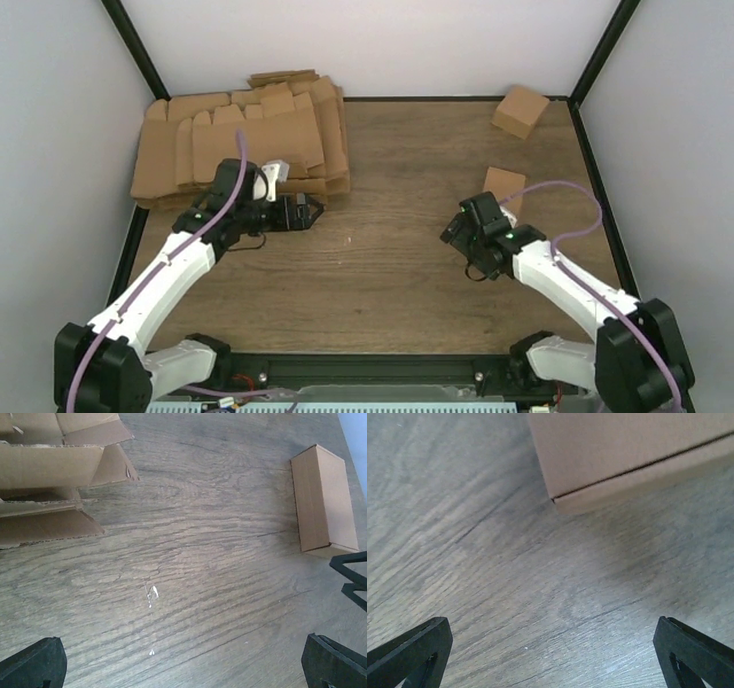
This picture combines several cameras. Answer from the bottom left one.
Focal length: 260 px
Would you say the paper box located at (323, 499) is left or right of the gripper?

right

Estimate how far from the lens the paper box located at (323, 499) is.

approximately 16.6 inches

